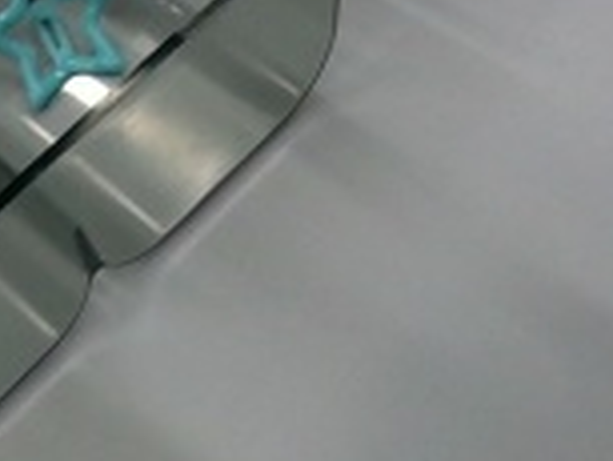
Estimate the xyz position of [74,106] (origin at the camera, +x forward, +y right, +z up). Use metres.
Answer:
(0.166, -0.045, 0.024)

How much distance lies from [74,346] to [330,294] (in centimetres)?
4.5

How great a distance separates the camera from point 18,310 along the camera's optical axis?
14.5 centimetres

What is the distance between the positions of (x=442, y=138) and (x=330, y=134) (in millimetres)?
20

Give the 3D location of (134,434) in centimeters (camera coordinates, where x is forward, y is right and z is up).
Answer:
(13.8, -2.8, -3.3)

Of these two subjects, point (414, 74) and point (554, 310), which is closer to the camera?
point (554, 310)

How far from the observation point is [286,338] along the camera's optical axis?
14.6cm

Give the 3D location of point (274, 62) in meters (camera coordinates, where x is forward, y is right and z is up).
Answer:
(0.146, -0.006, 0.027)

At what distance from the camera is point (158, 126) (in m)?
0.127

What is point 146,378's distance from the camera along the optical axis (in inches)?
5.60

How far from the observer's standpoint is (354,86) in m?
0.169

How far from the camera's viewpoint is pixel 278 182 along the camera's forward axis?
0.160 meters

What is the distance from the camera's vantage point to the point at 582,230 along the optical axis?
15.6 cm

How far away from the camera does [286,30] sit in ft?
0.467

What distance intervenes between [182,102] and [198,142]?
0.016 m

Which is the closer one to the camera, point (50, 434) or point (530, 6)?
point (50, 434)

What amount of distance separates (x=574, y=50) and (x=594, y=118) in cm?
1.5

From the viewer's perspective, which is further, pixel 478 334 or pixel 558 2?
pixel 558 2

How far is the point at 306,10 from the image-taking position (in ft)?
0.472

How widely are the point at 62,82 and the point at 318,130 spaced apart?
50 millimetres
